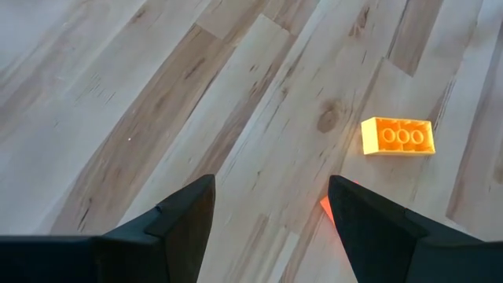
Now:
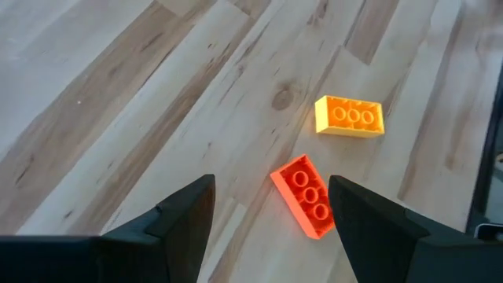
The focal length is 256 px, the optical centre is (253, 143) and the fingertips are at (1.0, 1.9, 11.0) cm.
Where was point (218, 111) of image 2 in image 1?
[264, 138]
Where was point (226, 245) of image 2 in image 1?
[280, 277]
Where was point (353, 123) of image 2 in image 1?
[402, 144]
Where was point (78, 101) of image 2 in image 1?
[128, 138]
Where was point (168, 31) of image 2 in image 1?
[210, 56]
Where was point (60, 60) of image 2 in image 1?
[107, 96]
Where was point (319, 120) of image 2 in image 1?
[367, 142]
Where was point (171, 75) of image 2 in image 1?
[217, 103]
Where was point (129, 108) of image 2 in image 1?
[178, 140]
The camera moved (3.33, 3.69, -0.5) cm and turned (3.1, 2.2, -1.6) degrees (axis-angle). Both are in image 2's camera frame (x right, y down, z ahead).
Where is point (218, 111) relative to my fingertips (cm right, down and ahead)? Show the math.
Same point in image 1: (264, 138)
Lens distortion: small
With the camera's turn undone = (264, 138) rotated by (-3.1, -2.2, 1.6) degrees = (254, 152)
Parallax in y = 152 - 111 = 41 px
Pixels from centre = 152 - 143 = 9 px
Depth = (focal length * move down - pixels from centre * move ahead) / parallax = (256 * 3.69 - 9 * (-0.5)) / 41 = (944.64 - (-4.5)) / 41 = 949.14 / 41 = 23.1 cm
Right of the camera = (x - centre x) * depth / focal length = (218 - 253) * 23.1 / 256 = -3.2 cm
Down from the camera = (y - centre y) * depth / focal length = (111 - 143) * 23.1 / 256 = -2.9 cm
From the fingertips = (right, down, depth) - fingertips = (-3.2, -2.9, 23.1) - (1.0, 1.9, 11.0) = (-4.2, -4.8, 12.1) cm
Between the fingers? no
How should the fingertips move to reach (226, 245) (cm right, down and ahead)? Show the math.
Same point in image 1: (280, 277)
Lens distortion: small
With the camera's turn undone = (280, 277) rotated by (-3.1, -2.2, 1.6) degrees = (267, 295)
Parallax in y = 295 - 245 = 50 px
Pixels from centre = 295 - 143 = 152 px
Depth = (focal length * move down - pixels from centre * move ahead) / parallax = (256 * 3.69 - 152 * (-0.5)) / 50 = (944.64 - (-76)) / 50 = 1020.64 / 50 = 20.4 cm
Right of the camera = (x - centre x) * depth / focal length = (226 - 253) * 20.4 / 256 = -2.2 cm
Down from the camera = (y - centre y) * depth / focal length = (245 - 143) * 20.4 / 256 = 8.1 cm
From the fingertips = (right, down, depth) - fingertips = (-2.2, 8.1, 20.4) - (1.0, 1.9, 11.0) = (-3.2, 6.2, 9.4) cm
Between the fingers? no
